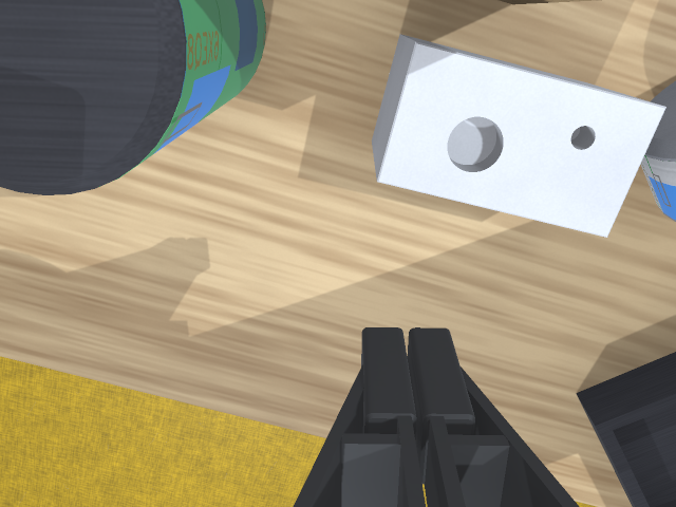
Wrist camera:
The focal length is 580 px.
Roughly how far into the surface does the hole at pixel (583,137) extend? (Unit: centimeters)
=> 1.3 centimeters
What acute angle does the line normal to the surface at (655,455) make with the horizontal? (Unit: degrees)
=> 90 deg
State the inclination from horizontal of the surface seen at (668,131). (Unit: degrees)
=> 90 deg
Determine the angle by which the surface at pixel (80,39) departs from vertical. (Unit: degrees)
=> 90 deg
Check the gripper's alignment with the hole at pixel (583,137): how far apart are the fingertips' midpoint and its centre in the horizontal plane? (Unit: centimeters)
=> 6.3 centimeters
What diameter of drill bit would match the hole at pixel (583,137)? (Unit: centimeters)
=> 0.7 centimeters
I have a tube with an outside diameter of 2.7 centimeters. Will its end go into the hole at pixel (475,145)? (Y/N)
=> N
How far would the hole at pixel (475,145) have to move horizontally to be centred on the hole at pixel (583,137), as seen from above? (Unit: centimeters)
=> 3.2 centimeters
